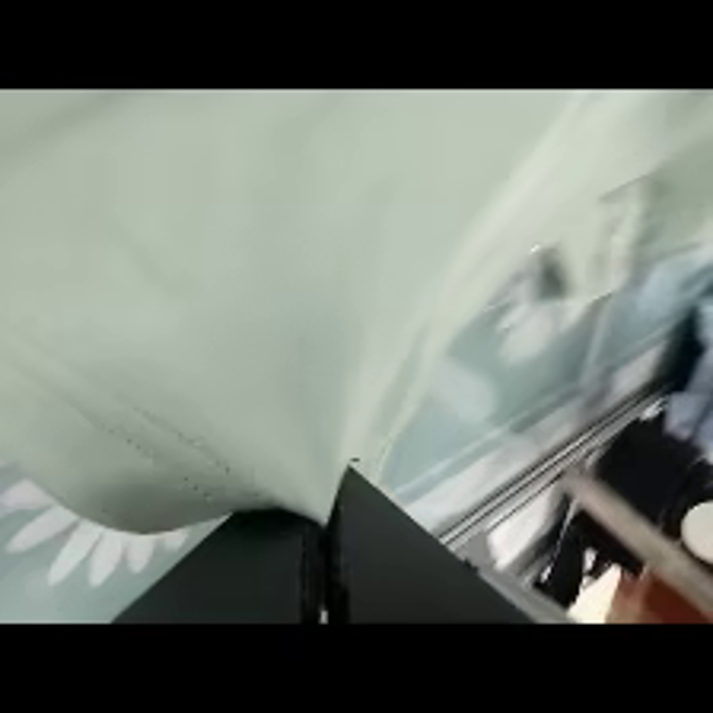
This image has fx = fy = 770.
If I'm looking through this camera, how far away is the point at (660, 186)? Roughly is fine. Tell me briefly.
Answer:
It's 53 centimetres away.
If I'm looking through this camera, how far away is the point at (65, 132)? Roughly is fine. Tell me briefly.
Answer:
It's 23 centimetres away.
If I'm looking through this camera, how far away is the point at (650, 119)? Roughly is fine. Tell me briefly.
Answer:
It's 47 centimetres away.
